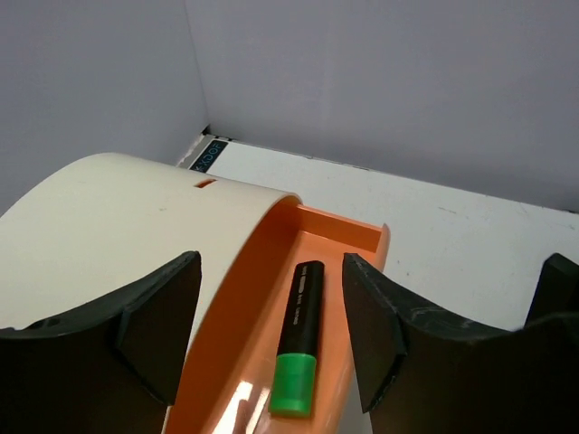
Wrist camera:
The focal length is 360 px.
With the gripper opened to 5cm, will the green cap fit between the fingers?
[1] No
[2] Yes
2
Give me the depth of the green cap.
[1] 21.2cm
[2] 44.5cm
1
